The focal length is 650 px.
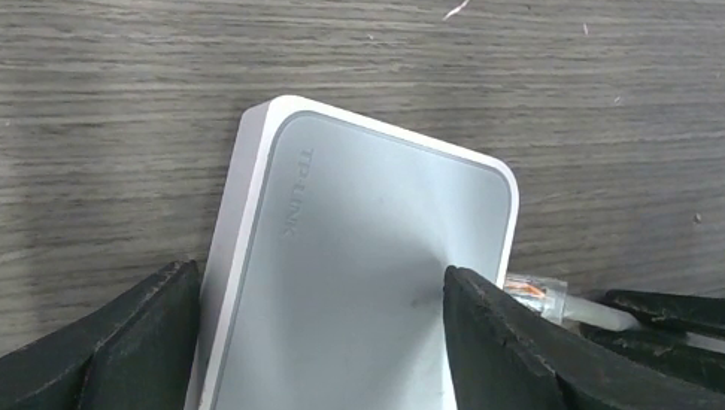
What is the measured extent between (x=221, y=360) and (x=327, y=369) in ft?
0.078

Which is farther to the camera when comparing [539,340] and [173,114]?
[173,114]

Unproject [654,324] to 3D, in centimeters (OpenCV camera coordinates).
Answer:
(8.2, 3.4, 18.6)

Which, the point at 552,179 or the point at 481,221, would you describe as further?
the point at 552,179

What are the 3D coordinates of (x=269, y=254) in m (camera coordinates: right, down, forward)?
(-0.019, 0.010, 0.132)

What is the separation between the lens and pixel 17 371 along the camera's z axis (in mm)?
81

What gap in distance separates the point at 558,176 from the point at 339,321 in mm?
93

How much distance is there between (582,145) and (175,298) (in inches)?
5.33

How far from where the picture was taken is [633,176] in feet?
0.696

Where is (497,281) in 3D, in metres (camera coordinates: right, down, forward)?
(0.033, 0.019, 0.160)

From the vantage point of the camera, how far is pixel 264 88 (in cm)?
15.7

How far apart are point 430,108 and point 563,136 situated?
47mm

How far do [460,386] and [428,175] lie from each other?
0.047m

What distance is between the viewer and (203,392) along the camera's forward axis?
0.424 ft

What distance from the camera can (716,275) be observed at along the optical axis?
0.231m

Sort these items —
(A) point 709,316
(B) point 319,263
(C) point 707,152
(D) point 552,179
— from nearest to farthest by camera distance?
(B) point 319,263 → (A) point 709,316 → (D) point 552,179 → (C) point 707,152

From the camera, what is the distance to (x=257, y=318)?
0.132 meters

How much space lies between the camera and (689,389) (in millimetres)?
79

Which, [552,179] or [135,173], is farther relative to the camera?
[552,179]

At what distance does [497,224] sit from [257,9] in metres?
0.078

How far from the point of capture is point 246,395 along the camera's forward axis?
13.2 cm

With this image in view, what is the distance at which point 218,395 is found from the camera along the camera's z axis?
13.0 centimetres

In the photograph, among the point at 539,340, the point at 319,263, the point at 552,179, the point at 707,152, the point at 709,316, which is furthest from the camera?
the point at 707,152
